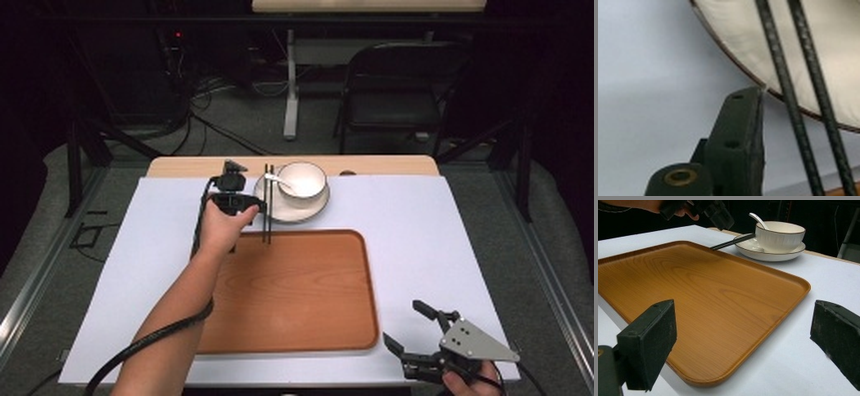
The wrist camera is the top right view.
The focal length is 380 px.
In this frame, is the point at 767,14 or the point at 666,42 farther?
the point at 666,42

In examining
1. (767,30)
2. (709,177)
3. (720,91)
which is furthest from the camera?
(720,91)

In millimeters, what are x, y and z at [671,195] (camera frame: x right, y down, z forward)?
(-10, 18, 70)

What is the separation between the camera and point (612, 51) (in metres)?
0.169

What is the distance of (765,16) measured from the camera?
0.479ft

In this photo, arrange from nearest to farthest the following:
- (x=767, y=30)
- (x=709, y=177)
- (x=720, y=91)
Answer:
(x=709, y=177) → (x=767, y=30) → (x=720, y=91)

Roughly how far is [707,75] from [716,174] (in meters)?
0.097

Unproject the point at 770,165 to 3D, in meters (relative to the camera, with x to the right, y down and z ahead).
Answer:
(0.019, 0.030, 0.165)

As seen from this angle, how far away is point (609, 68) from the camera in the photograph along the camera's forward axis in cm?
16.7

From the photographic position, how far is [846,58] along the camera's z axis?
17.9 cm

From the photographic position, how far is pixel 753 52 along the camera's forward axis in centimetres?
16.8

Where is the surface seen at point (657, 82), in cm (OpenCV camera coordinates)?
(-2.9, -0.6, 16.8)

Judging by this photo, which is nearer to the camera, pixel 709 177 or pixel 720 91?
pixel 709 177

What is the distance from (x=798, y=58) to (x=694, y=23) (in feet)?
0.165

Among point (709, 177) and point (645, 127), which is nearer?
point (709, 177)

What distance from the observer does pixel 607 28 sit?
6.77 inches

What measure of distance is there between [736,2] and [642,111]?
0.064 meters

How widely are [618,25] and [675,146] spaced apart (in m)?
0.058

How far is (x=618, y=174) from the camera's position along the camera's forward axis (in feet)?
0.510

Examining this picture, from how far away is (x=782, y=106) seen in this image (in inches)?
6.82

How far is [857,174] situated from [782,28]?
0.077 m

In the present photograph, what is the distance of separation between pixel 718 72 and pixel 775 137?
0.129 feet

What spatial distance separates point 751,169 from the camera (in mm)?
85
